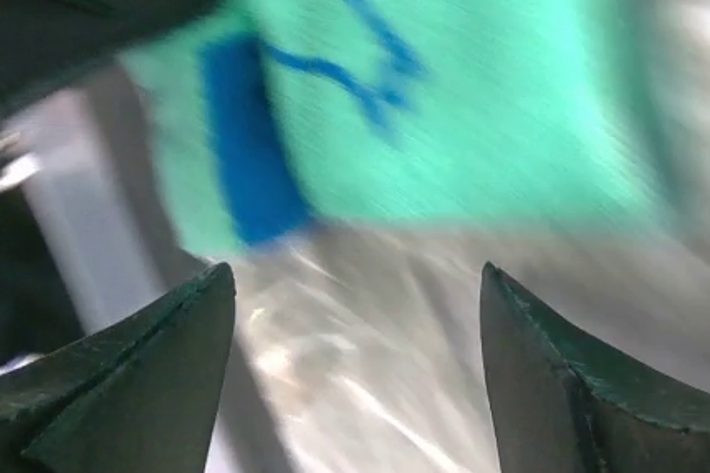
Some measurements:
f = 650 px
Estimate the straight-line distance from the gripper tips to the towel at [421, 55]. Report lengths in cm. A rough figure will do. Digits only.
5
